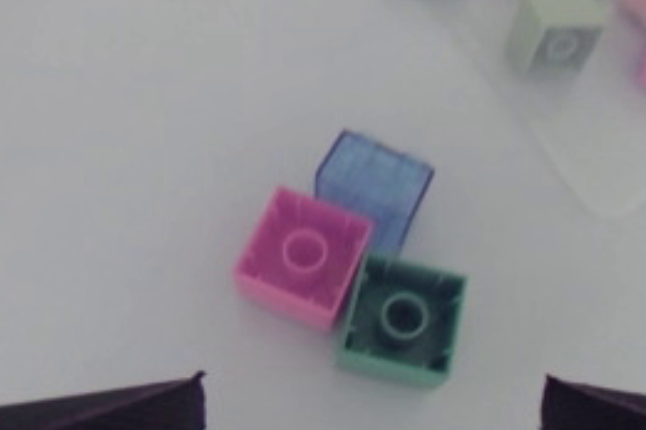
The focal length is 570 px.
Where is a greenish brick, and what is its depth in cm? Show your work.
Location: (406, 304)
Opposite edges: (389, 379), (416, 263)
Size in the image = sqrt((416 - 389)**2 + (379 - 263)**2) = 119 px
Physical size ~ 3.5 cm
Distance from the camera = focal length * physical size / size in the image = 570 * 3.5 / 119 = 16.8 cm
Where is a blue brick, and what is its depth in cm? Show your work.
Location: (371, 180)
Opposite edges: (318, 171), (413, 213)
Size in the image = sqrt((413 - 318)**2 + (213 - 171)**2) = 104 px
Physical size ~ 3.1 cm
Distance from the camera = focal length * physical size / size in the image = 570 * 3.1 / 104 = 17.0 cm
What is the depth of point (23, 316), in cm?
16.4
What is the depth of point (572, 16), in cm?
22.7
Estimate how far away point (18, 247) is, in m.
0.173
